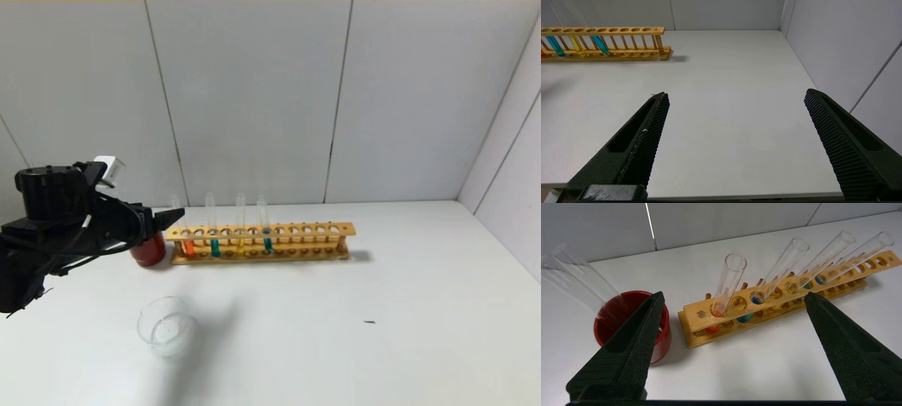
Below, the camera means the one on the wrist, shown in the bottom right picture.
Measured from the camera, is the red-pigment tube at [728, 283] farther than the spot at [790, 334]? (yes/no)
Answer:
No.
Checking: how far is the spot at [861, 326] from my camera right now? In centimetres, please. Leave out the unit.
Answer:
36.0
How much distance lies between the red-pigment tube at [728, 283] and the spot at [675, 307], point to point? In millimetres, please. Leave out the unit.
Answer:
181
